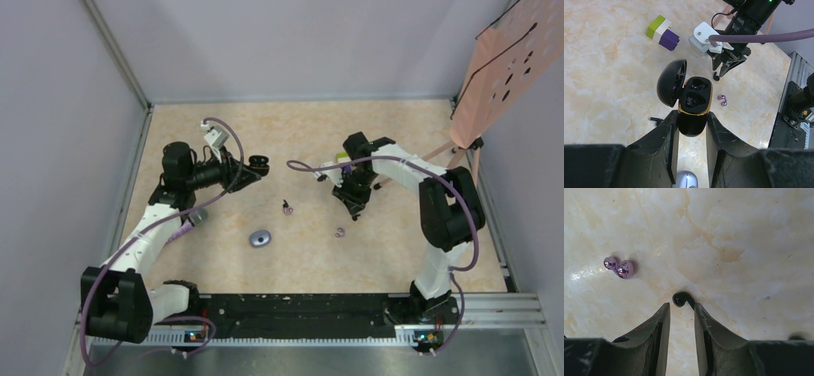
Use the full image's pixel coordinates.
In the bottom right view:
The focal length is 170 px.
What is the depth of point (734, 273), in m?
0.153
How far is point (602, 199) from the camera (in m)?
0.140
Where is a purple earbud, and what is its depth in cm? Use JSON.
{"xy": [619, 268], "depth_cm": 15.7}
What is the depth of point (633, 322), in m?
0.218
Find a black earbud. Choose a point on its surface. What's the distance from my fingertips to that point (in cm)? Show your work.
Where the fingertips would meet: at (682, 306), depth ≈ 14.9 cm
Black earbud: at (679, 299), depth ≈ 17.1 cm
Forward = object depth - fingertip depth = 17.1 - 14.9 = 2.2 cm
Right of the fingertips ≈ -0.3 cm
Down from the fingertips ≈ -0.4 cm
Straight-line distance = sqrt(forward^2 + right^2 + down^2) = sqrt(2.2^2 + (-0.3)^2 + (-0.4)^2) = 2.3 cm
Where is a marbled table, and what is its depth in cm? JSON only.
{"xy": [763, 246], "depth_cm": 13.6}
